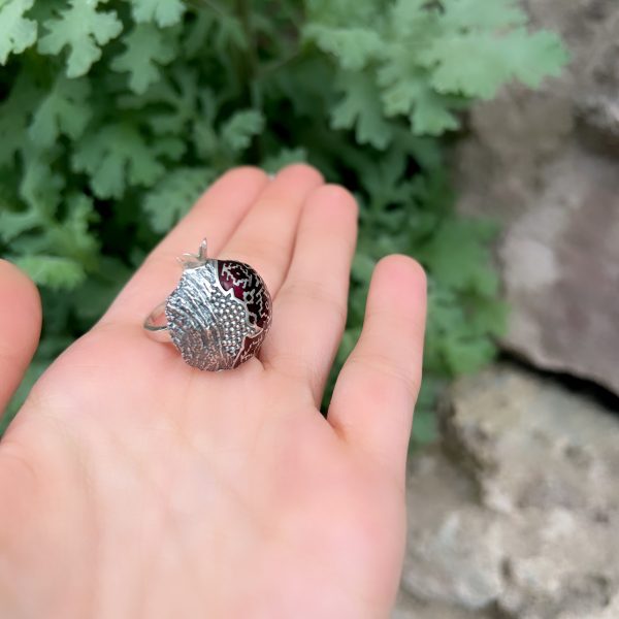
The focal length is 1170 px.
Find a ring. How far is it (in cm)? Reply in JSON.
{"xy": [214, 313], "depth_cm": 24.2}
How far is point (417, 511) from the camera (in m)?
0.296
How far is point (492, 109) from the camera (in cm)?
32.8
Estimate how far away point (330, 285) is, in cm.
26.7
